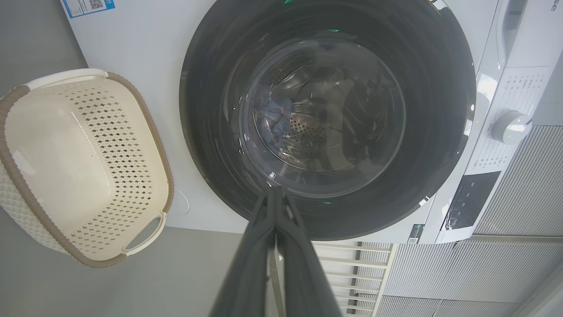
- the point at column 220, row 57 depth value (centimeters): 32.4
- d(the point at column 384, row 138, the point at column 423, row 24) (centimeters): 17.9
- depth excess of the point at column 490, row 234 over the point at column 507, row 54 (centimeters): 35.9
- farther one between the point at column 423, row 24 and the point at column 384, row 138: point at column 384, row 138
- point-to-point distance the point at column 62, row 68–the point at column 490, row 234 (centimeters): 116.5
